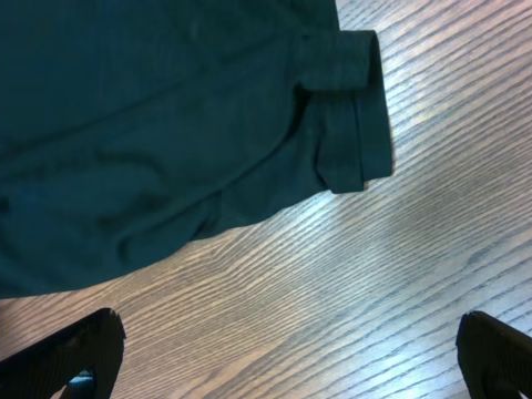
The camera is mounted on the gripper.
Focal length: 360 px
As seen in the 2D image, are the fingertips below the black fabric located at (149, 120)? Yes.
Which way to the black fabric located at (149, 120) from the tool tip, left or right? Left, no doubt.
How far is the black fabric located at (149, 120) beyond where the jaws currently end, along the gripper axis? Approximately 0.222 m.
